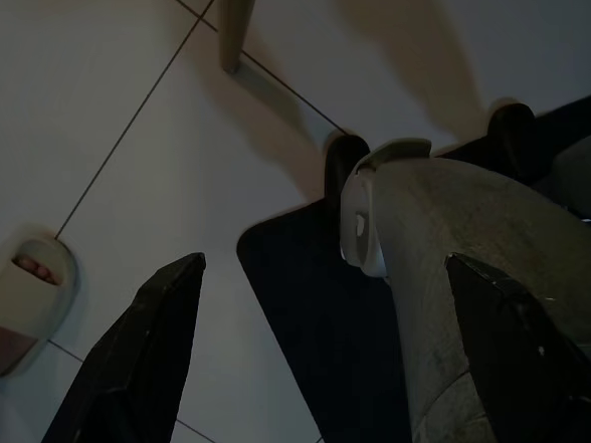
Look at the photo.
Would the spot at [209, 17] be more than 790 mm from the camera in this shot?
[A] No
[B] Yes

[A] No

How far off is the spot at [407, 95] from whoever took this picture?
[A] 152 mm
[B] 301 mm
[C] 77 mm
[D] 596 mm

[D] 596 mm

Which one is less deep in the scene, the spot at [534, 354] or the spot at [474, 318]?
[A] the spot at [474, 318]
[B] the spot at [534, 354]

[B] the spot at [534, 354]

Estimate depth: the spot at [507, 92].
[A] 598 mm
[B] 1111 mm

[A] 598 mm

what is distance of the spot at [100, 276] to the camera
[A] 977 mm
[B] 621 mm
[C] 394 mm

[B] 621 mm

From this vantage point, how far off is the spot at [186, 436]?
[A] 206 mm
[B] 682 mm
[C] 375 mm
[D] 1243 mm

[B] 682 mm

